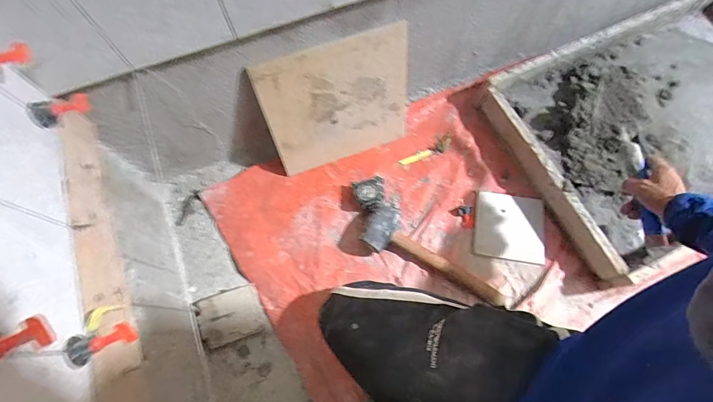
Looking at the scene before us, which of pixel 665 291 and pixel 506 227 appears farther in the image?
pixel 506 227

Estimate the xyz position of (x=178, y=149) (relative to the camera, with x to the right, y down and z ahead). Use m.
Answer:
(-0.362, -0.105, 0.755)

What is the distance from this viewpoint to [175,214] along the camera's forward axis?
0.83m

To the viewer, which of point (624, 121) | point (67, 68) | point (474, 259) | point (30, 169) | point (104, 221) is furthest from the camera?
point (474, 259)

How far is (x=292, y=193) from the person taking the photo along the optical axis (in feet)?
2.80

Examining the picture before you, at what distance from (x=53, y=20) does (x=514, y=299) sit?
33.79 inches

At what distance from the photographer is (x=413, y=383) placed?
0.55 meters

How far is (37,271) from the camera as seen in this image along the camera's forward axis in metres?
0.37

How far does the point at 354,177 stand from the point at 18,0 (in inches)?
24.11

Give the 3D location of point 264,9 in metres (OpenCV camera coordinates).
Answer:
(-0.129, -0.267, 0.517)

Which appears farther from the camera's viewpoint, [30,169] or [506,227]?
[506,227]

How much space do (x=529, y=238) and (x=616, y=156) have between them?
0.28 meters

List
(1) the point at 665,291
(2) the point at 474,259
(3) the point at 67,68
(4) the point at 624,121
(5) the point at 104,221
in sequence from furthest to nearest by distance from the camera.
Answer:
(2) the point at 474,259 → (4) the point at 624,121 → (5) the point at 104,221 → (3) the point at 67,68 → (1) the point at 665,291

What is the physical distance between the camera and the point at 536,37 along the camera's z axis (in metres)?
0.88

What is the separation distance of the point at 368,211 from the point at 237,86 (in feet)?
1.17

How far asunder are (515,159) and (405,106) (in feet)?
0.93

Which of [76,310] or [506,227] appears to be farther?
[506,227]

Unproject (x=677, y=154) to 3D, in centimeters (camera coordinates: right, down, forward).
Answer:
(73.1, -10.5, 84.5)

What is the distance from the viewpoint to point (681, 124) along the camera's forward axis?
86.9cm

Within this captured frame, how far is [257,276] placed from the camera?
30.93 inches

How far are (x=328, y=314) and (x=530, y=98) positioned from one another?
694 millimetres

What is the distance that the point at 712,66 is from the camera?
0.91 metres

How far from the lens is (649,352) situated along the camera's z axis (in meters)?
0.31
